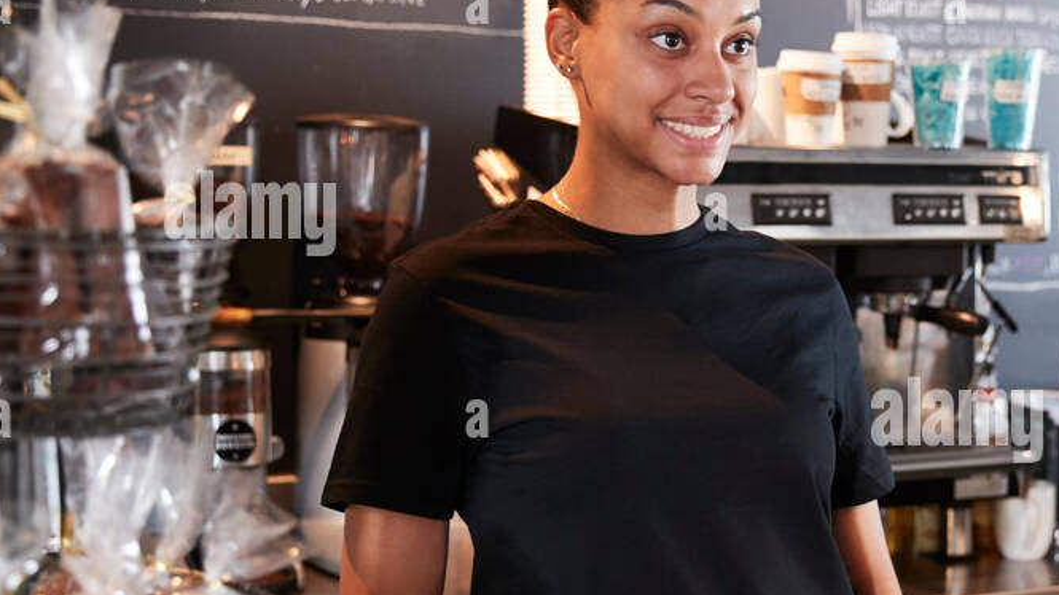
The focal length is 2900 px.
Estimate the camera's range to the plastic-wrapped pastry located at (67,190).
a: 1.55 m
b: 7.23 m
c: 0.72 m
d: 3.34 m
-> a
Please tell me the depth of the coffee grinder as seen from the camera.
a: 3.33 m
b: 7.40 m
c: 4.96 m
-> a
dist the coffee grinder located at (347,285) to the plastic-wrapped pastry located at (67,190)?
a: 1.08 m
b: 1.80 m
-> b
